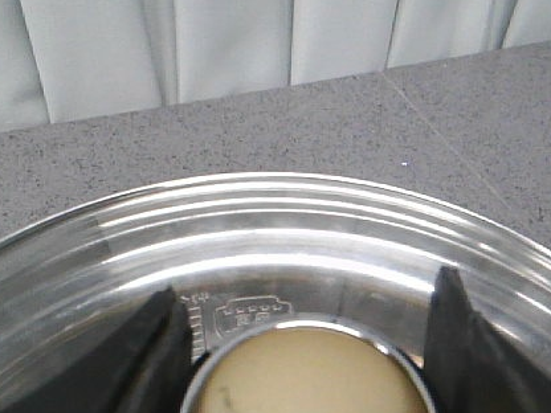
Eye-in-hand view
### hey which is further back, the spot at pixel column 407, row 283 or the spot at pixel column 437, row 176
the spot at pixel column 437, row 176

### Tell me the distance from the viewpoint to the spot at pixel column 28, row 321. Roughly is fine.
around 7 inches

### What's the range from the camera to the spot at pixel column 302, row 201? Roughly is fine.
around 8 inches

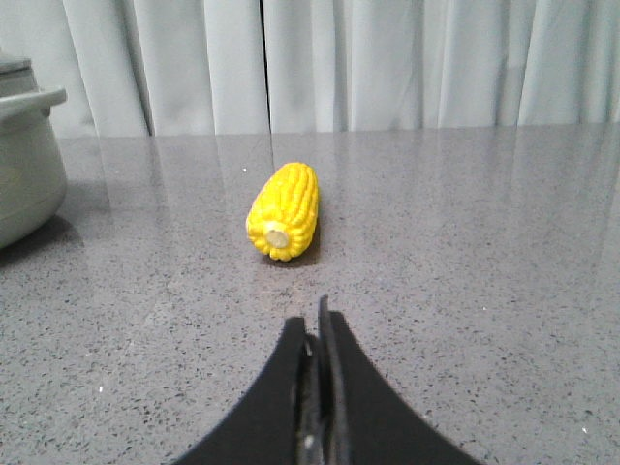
### hey which is further back, the spot at pixel column 484, row 385 or the spot at pixel column 338, row 395
the spot at pixel column 484, row 385

### Tell me the distance from the viewpoint to the spot at pixel column 263, row 238. Roughly is fine.
around 14 inches

### What's the range from the camera to the spot at pixel column 18, row 123? Roughly is fine.
around 14 inches

